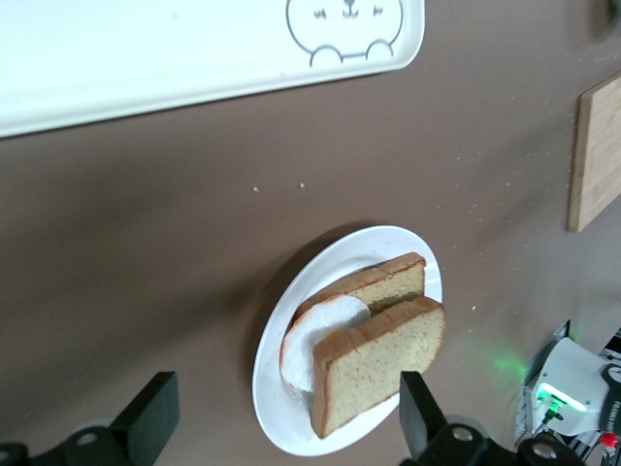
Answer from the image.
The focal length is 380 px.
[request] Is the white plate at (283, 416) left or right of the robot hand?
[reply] Left
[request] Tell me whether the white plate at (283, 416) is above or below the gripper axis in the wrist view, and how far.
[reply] 10.4 centimetres down
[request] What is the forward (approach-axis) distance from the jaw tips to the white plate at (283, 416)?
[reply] 14.6 centimetres
